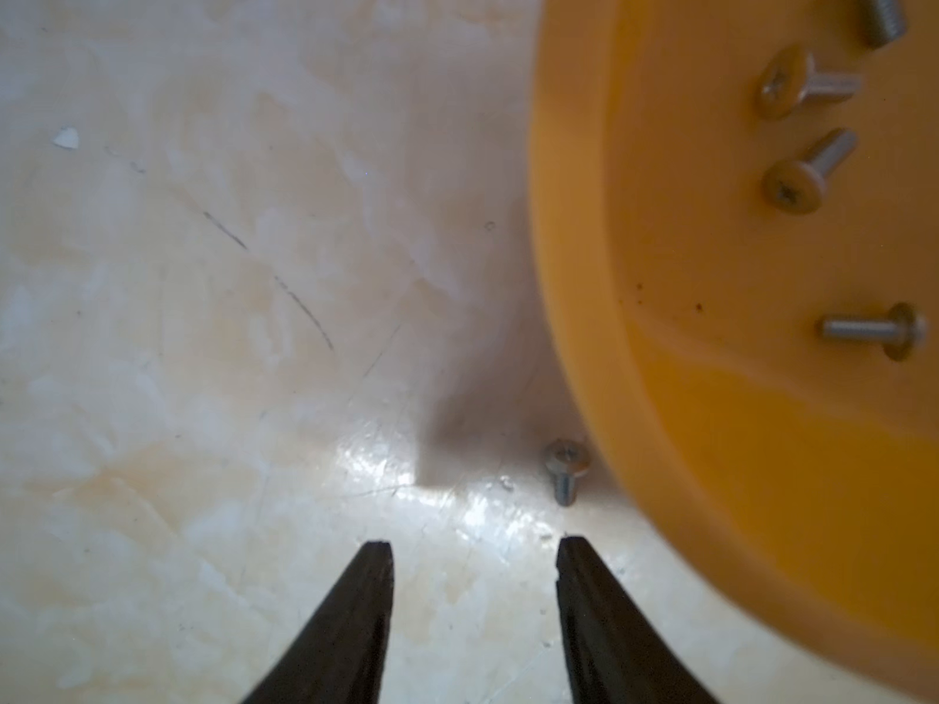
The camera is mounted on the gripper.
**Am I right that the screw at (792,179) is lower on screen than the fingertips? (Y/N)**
N

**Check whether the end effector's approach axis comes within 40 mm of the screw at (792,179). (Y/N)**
N

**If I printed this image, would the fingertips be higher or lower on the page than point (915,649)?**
higher

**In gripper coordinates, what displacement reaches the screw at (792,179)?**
right 65 mm, up 80 mm and forward 23 mm

